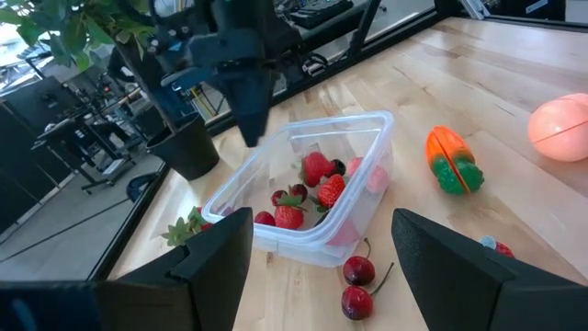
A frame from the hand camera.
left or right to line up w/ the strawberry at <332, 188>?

right

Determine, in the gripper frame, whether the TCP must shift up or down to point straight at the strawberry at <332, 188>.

down

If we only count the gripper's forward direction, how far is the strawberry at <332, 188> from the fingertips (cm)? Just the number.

17.1

